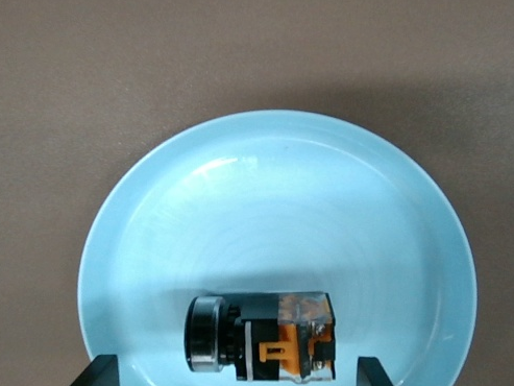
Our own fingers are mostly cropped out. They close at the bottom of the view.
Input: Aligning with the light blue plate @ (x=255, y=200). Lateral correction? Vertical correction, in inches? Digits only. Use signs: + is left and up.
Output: [-0.3, 2.8]
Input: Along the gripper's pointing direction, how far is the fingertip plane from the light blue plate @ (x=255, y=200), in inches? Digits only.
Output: 1.3
